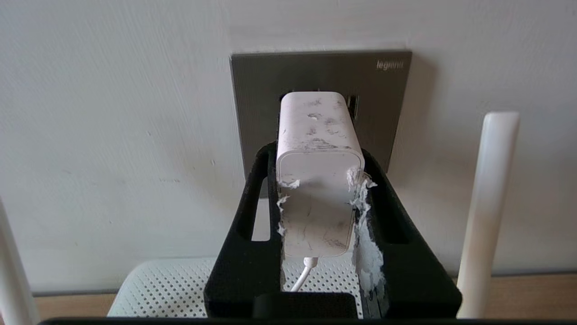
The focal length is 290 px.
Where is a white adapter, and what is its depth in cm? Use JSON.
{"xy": [319, 155], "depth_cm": 9.7}
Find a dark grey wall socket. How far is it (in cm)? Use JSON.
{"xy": [363, 75], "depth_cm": 14.8}
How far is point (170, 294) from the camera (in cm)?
22.3
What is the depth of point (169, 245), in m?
0.23
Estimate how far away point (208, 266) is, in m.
0.24
